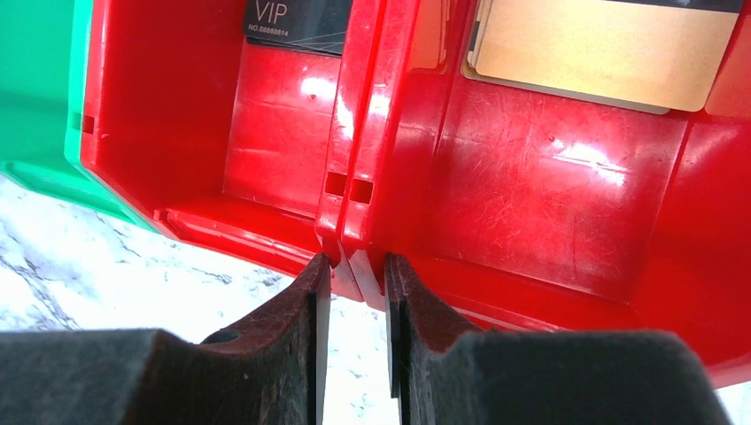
<question>Give the horizontal direction the gold card located at <603, 44> has to move in to be centred in the image.
A: left B: right</question>
<answer>A</answer>
<question>The black card located at <297, 21> is where the gold card located at <603, 44> has to end up. Which way does it move, left or right?
A: left B: right</question>
<answer>A</answer>
